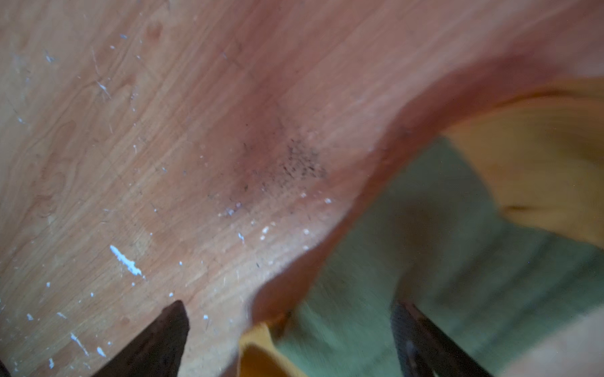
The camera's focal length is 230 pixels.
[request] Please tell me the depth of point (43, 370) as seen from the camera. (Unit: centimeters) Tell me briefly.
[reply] Looks like 20.2 cm.
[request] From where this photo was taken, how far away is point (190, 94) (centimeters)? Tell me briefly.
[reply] Around 11.5 cm.
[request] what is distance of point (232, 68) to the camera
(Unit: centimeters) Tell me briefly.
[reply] Looks like 10.8 cm.
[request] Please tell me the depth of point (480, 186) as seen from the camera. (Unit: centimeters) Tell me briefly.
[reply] 8.4 cm from the camera.
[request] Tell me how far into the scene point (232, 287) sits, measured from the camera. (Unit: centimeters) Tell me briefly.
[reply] Maybe 13.6 cm.
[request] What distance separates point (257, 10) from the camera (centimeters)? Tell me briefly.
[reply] 10.0 cm from the camera.
